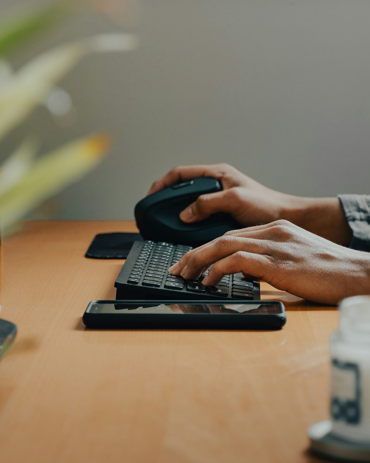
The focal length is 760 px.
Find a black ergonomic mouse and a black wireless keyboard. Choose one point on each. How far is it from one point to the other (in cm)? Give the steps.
Black ergonomic mouse: at (170, 209), depth ≈ 80.4 cm
Black wireless keyboard: at (170, 286), depth ≈ 63.8 cm
Gap in the image plane ≈ 6.9 cm
Depth gap = 80.4 - 63.8 = 16.6 cm
Straight-line distance = √(gap in the image plane² + depth gap²) = √(6.9² + 16.6²) = 18.0 cm
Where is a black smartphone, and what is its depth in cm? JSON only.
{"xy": [185, 315], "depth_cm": 58.5}
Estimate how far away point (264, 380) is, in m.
0.516
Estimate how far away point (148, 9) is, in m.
0.961
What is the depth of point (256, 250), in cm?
64.2
